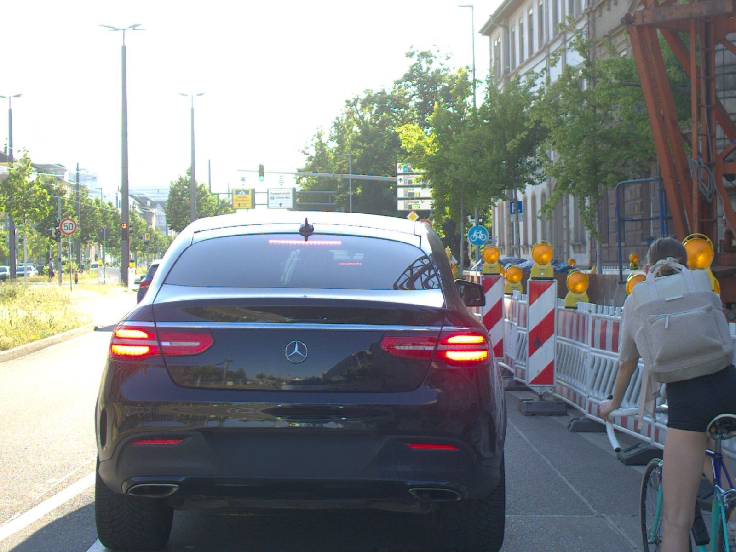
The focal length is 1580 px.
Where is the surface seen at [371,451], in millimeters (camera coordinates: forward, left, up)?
(6997, -15, -776)

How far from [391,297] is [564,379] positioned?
8.37 meters

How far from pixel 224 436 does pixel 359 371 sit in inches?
26.2

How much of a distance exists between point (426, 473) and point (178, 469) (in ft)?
3.61

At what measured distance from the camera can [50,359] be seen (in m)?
22.4

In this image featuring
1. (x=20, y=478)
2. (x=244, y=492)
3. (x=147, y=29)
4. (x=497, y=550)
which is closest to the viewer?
(x=244, y=492)

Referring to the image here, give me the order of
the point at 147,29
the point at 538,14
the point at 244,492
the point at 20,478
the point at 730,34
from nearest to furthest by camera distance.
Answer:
the point at 244,492, the point at 20,478, the point at 730,34, the point at 538,14, the point at 147,29

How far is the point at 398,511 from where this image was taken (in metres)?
7.61

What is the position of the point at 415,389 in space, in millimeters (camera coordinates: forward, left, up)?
(7068, -214, -505)

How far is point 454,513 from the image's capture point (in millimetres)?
7636

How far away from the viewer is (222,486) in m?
6.99

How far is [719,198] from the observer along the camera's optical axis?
15414 millimetres

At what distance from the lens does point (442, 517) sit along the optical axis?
792 cm

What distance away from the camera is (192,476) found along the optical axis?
7004 millimetres

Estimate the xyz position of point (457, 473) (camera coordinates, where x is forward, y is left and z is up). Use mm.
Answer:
(6986, -398, -870)

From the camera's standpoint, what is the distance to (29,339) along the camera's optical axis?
24.6 m

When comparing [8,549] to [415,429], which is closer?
[415,429]

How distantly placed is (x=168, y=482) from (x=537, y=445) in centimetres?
619

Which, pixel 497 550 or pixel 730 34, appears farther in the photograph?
pixel 730 34

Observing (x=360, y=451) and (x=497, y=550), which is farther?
(x=497, y=550)

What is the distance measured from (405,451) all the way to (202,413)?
0.91 m

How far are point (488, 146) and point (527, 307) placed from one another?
83.3 feet

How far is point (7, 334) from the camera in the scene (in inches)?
952
